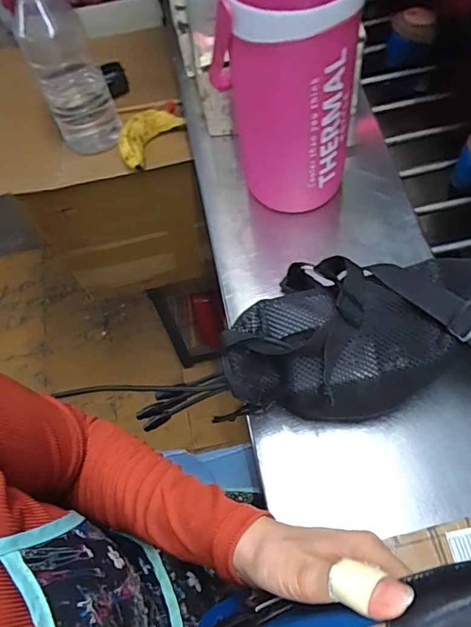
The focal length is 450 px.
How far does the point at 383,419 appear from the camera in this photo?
40.9cm

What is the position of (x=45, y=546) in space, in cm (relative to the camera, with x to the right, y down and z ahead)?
(-9.6, 11.9, 21.6)

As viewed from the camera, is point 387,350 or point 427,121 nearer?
point 387,350

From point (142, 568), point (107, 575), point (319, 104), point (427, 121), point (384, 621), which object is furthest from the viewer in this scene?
point (427, 121)

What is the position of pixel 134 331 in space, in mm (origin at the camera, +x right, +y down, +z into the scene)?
(-312, 81, 1472)

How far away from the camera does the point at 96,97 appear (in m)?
0.79

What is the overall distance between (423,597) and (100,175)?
0.73 metres

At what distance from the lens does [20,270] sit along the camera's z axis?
169.3 centimetres

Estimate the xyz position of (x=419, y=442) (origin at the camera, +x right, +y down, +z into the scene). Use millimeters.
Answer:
(172, 122, 392)

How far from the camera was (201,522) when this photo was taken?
0.883 ft

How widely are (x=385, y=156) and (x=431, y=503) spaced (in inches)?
16.81

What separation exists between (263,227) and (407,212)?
0.552 ft

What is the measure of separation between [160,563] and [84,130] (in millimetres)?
681

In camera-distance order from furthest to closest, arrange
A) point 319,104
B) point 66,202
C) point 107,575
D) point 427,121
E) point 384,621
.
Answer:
point 66,202
point 427,121
point 319,104
point 107,575
point 384,621

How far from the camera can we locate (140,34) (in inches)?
37.21

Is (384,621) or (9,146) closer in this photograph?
(384,621)

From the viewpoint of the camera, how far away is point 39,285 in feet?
5.38

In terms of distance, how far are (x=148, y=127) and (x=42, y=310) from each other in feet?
3.23

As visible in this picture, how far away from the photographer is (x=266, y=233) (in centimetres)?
55.5

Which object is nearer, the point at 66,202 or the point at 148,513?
the point at 148,513

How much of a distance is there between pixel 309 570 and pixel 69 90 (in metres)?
0.75

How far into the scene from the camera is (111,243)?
886mm

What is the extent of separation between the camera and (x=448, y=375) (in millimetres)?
425
